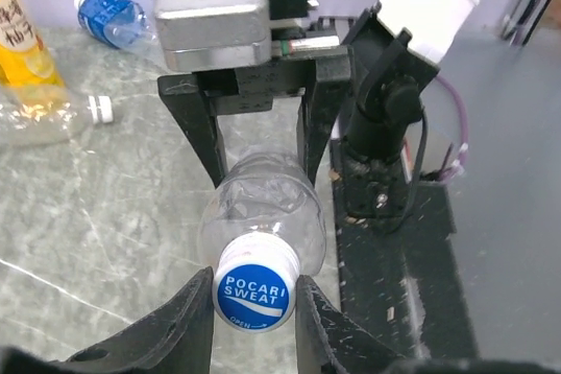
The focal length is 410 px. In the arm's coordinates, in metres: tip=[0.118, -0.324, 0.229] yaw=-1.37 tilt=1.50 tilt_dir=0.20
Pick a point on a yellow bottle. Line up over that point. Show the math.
Yellow bottle: pixel (3, 33)
Going straight down, the gripper lands at: (258, 283)
Offset right in the picture ≈ -0.277 m
Offset up in the picture ≈ 0.336 m
Picture right, in the arm's axes = (cos(yaw), sin(yaw)) = (cos(-1.37), sin(-1.37)) = (0.199, -0.980)
Picture up, in the arm's axes = (-sin(yaw), cos(yaw)) = (0.980, 0.199)
Move = offset right · picture right + offset up · picture up = -0.277 · (0.199, -0.980) + 0.336 · (0.980, 0.199) = (0.274, 0.338) m
Target = tip + move = (0.118, -0.324) + (0.274, 0.338) = (0.392, 0.014) m
Distance to move = √(0.274² + 0.338²) = 0.435 m
Already lined up (within 0.02 m)? 0.435 ≥ 0.02, so no
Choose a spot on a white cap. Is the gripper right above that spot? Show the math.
White cap: pixel (257, 276)
Going straight down, the gripper lands at: (258, 283)
Offset right in the picture ≈ 0.000 m
Offset up in the picture ≈ -0.004 m
Picture right, in the arm's axes = (cos(yaw), sin(yaw)) = (cos(-1.37), sin(-1.37)) = (0.199, -0.980)
Picture up, in the arm's axes = (-sin(yaw), cos(yaw)) = (0.980, 0.199)
Move = offset right · picture right + offset up · picture up = 0.000 · (0.199, -0.980) + (-0.004) · (0.980, 0.199) = (-0.004, -0.001) m
Target = tip + move = (0.118, -0.324) + (-0.004, -0.001) = (0.114, -0.325) m
Distance to move = √((-0.004)² + (-0.001)²) = 0.004 m
Lined up (within 0.02 m)? 0.004 < 0.02, so yes
